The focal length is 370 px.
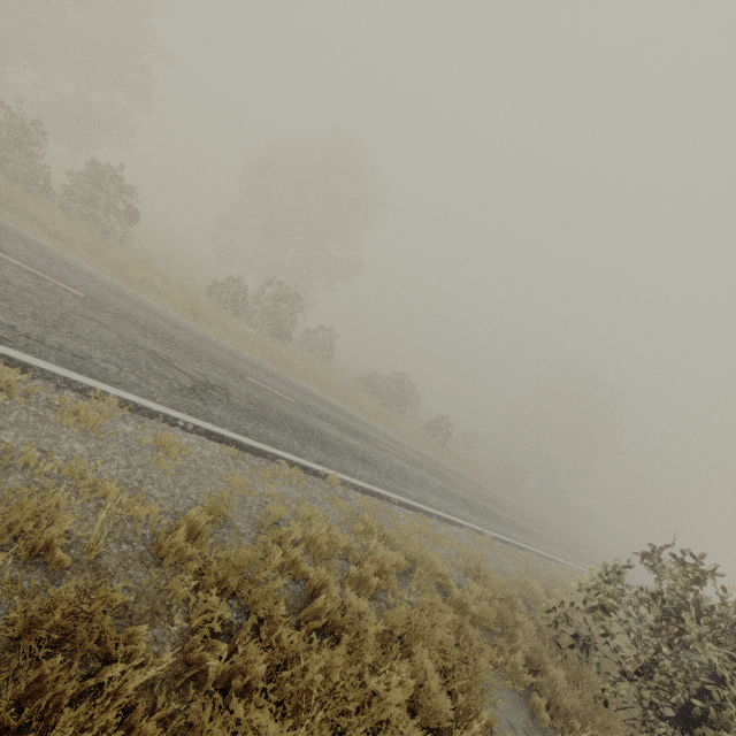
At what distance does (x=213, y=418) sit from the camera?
689 cm

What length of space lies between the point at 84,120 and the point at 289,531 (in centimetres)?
3394

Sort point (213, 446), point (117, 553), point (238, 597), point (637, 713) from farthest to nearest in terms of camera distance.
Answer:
point (637, 713) → point (213, 446) → point (238, 597) → point (117, 553)

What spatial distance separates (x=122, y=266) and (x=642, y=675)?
60.7ft

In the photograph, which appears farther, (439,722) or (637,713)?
(637,713)

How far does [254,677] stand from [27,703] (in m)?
1.53

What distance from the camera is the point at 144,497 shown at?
4156 millimetres

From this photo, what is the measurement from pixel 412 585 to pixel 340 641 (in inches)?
103

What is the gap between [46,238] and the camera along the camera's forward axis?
10531 mm

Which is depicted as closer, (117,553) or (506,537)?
(117,553)

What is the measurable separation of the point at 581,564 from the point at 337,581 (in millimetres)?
22675

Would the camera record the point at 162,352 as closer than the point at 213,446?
No

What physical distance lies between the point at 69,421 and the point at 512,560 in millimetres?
13303

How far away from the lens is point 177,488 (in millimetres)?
4766

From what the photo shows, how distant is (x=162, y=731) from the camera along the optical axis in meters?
2.63

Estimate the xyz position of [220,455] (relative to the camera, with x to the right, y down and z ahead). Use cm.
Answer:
(-248, 147, 617)

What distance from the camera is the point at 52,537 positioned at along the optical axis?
9.69 feet

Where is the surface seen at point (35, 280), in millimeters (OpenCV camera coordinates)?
(-6301, -1665, 6965)

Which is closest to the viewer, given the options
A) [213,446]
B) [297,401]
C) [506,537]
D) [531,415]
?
[213,446]
